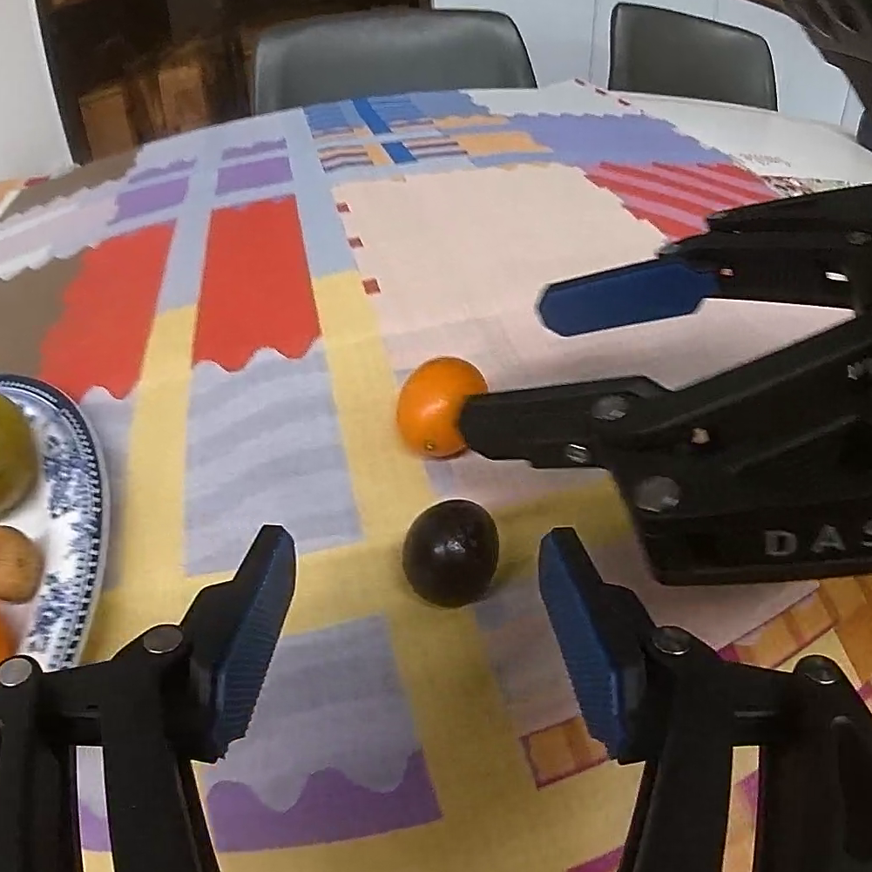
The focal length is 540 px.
Operator: Which direction, left or right, would a camera pan that heads away from the blue-patterned plate near column 77, row 496?
Robot: right
Operator: Which side of the photo is the blue-patterned plate near column 77, row 496 not on, right or left?
Robot: right
